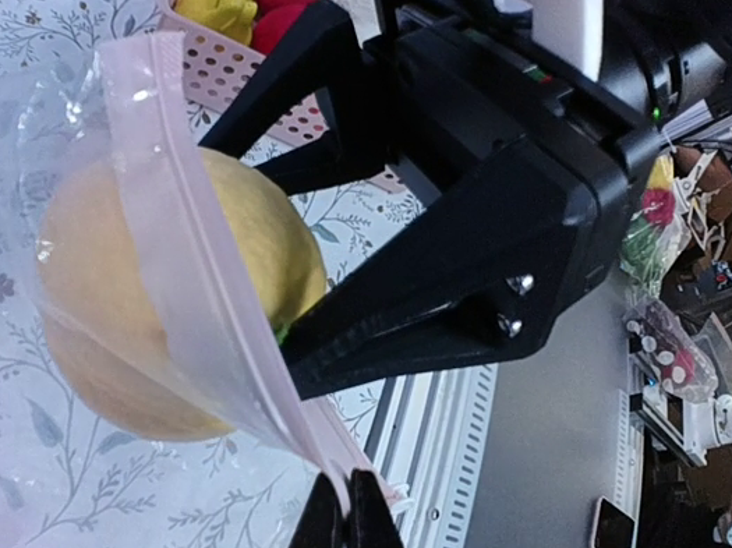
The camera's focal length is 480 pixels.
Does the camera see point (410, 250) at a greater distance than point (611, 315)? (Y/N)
N.
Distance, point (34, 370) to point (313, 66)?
Approx. 23.0 cm.
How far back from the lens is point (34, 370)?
Approx. 22.3 cm.
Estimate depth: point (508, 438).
Approx. 46.5 cm.
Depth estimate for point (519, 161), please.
Approx. 8.4 cm.
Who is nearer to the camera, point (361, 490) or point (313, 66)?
Point (361, 490).
